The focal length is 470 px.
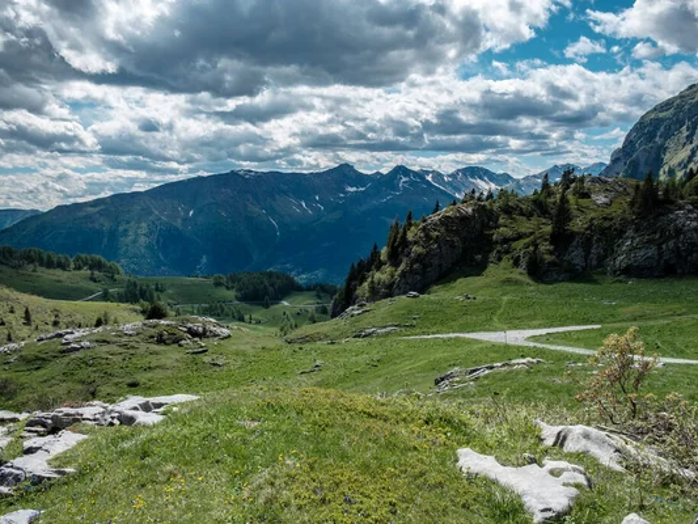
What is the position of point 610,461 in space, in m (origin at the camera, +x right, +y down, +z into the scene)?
(8.36, 6.39, 14.82)

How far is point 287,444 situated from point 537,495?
7.58 metres

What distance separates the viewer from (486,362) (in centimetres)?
3938

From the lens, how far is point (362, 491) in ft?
39.6

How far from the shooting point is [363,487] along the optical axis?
40.1ft

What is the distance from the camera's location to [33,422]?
2510 cm

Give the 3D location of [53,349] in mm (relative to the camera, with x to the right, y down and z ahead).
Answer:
(-45874, 13584, 73145)

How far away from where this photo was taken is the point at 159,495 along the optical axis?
42.9 ft

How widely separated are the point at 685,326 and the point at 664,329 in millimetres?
1850

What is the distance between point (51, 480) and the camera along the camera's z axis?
15778mm

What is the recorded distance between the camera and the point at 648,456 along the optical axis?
14.7 m

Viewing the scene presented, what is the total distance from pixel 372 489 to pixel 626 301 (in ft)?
228

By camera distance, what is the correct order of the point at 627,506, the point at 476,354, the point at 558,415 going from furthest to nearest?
the point at 476,354 > the point at 558,415 > the point at 627,506

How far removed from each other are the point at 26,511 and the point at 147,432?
4.60 metres

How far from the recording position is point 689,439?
14421 millimetres

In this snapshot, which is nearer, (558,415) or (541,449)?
(541,449)

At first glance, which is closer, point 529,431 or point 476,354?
point 529,431

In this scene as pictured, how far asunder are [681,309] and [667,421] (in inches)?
1986

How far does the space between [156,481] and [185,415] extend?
16.3 feet

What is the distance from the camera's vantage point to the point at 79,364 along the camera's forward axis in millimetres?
67613

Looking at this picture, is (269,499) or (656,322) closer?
(269,499)

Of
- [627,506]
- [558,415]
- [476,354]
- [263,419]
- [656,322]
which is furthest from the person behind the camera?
[656,322]

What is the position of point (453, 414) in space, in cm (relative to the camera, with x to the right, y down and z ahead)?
(418, 610, 1858)
